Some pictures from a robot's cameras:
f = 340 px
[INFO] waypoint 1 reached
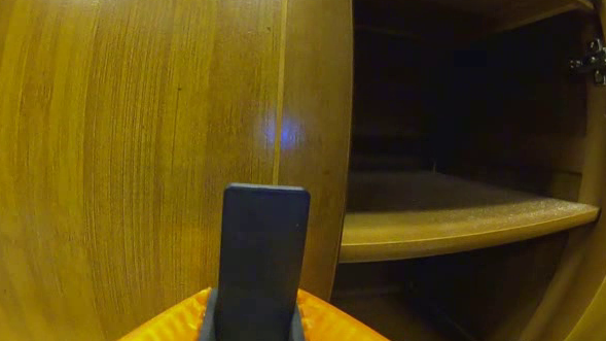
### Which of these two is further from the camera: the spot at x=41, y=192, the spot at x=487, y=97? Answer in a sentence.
Depth comparison of the spot at x=41, y=192 and the spot at x=487, y=97: the farther is the spot at x=487, y=97.

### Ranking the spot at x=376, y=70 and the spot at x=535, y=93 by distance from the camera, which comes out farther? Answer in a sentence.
Of the two, the spot at x=376, y=70 and the spot at x=535, y=93, the farther is the spot at x=376, y=70.

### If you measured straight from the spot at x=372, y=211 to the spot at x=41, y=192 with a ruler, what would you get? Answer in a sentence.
The vector from the spot at x=372, y=211 to the spot at x=41, y=192 has a length of 231 millimeters.

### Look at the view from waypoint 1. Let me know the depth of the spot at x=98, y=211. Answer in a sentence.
The z-distance from the camera to the spot at x=98, y=211 is 135 millimeters.

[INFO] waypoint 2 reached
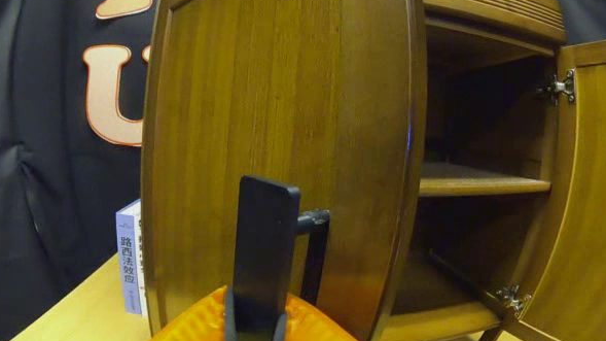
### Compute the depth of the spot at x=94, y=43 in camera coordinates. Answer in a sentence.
From the lens, the spot at x=94, y=43 is about 653 millimeters away.

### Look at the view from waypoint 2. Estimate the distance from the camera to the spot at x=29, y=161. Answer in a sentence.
The spot at x=29, y=161 has a depth from the camera of 679 millimeters.

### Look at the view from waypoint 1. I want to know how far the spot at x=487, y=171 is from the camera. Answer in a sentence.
The spot at x=487, y=171 is at a depth of 407 millimeters.

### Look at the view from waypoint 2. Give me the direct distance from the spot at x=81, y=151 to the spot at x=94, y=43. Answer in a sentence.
From the spot at x=81, y=151 to the spot at x=94, y=43 it is 323 millimeters.

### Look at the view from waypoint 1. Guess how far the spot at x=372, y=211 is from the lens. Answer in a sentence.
The depth at the spot at x=372, y=211 is 262 millimeters.

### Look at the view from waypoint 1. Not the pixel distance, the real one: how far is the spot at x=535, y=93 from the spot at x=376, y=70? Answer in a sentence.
The spot at x=535, y=93 and the spot at x=376, y=70 are 256 millimeters apart.

